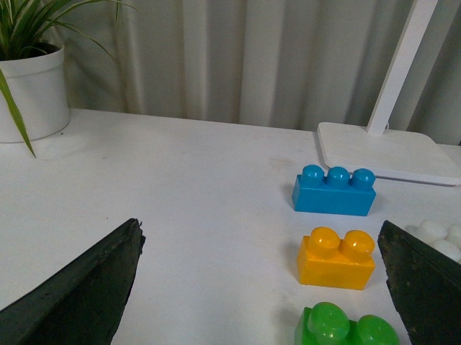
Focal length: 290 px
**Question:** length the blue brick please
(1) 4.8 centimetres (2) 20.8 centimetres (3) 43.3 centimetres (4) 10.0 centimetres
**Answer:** (4) 10.0 centimetres

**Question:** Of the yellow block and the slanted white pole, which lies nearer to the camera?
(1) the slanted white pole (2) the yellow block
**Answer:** (2) the yellow block

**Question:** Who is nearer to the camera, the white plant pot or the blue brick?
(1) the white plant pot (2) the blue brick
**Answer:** (2) the blue brick

